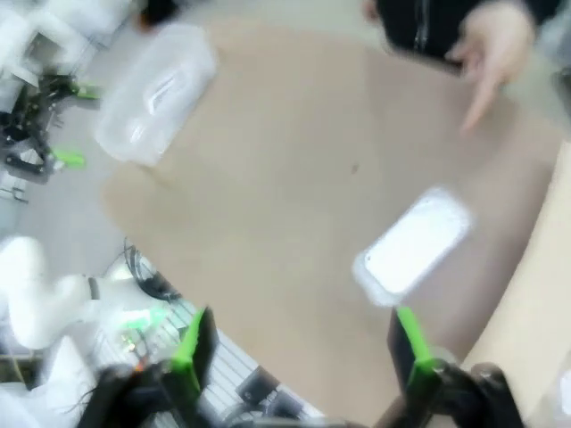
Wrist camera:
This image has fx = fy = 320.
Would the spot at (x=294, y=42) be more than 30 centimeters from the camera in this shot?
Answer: yes
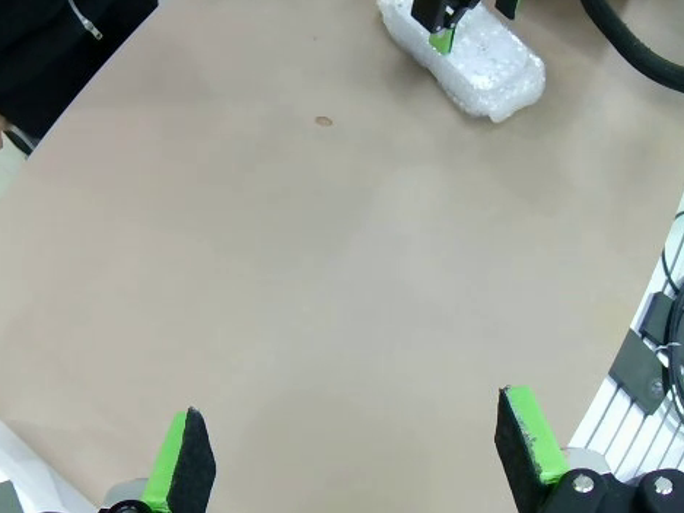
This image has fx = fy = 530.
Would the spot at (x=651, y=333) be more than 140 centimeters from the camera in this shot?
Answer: no
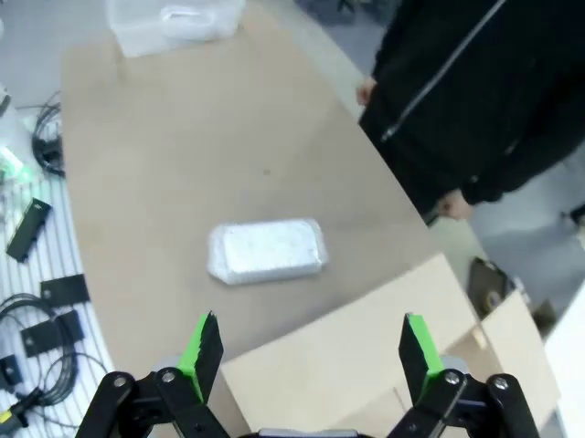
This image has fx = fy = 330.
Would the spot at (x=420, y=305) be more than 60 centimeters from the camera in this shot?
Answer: no
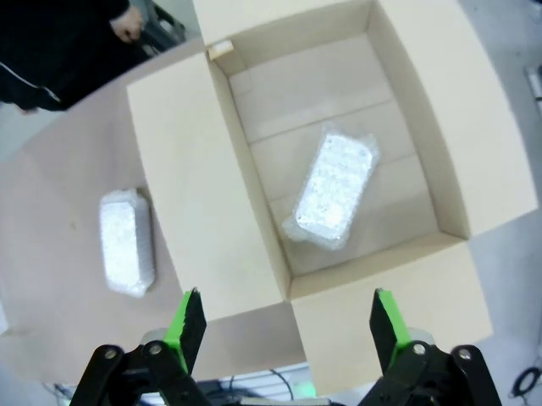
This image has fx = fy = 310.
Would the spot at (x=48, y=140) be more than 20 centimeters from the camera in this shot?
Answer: yes
